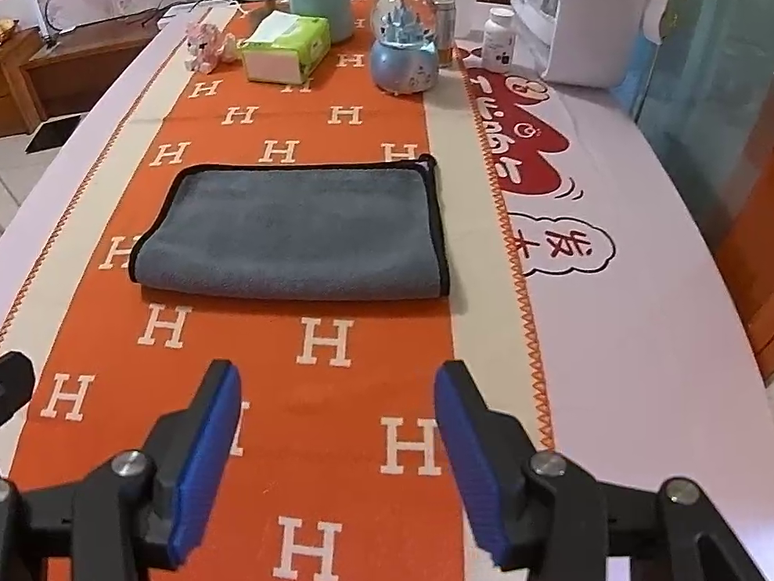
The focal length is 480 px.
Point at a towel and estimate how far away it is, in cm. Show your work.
Position in the image: (293, 232)
Edge pixels: (137, 240), (442, 226)
Apparent size = sqrt((442 - 137)**2 + (240 - 226)**2) = 305 px
Physical size ~ 30.3 cm
Depth = focal length * physical size / apparent size = 480 * 30.3 / 305 = 47.7 cm
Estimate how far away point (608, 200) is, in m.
0.50
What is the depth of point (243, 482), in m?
0.32
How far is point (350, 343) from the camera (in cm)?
39.7
